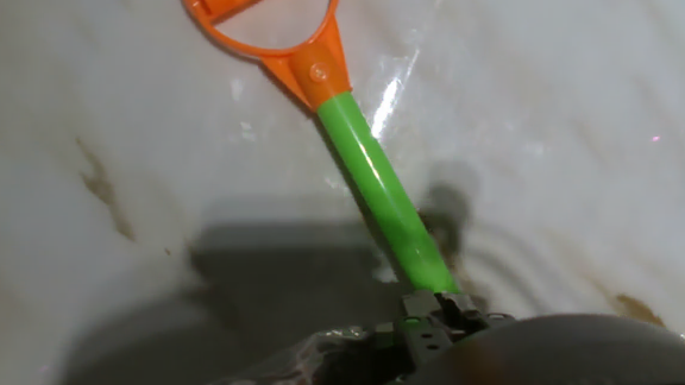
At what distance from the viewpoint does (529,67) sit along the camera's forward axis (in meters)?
0.280

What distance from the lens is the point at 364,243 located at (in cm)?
27.8

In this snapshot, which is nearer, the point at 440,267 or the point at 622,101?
the point at 440,267

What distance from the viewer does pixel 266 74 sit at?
0.891 ft

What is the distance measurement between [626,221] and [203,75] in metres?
0.232

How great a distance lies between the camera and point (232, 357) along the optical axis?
0.908 ft

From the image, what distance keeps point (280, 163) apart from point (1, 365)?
0.171 metres

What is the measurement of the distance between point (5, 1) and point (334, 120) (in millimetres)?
172

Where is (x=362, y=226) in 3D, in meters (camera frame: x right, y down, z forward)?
(0.010, 0.018, 0.278)

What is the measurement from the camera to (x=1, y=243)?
26.7 centimetres

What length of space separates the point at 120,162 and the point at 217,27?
0.083 m

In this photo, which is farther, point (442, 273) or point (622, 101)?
point (622, 101)

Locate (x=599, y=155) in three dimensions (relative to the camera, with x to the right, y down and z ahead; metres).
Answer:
(0.135, -0.020, 0.284)

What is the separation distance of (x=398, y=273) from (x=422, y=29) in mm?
127

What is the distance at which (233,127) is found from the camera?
10.70 inches

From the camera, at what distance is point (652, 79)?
28.4 cm

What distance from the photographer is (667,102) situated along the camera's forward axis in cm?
28.5

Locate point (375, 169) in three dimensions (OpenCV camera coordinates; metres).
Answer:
(0.015, -0.011, 0.253)

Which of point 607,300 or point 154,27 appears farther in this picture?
point 607,300

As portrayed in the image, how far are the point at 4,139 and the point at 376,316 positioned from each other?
0.674 feet

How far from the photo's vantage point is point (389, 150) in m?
0.278
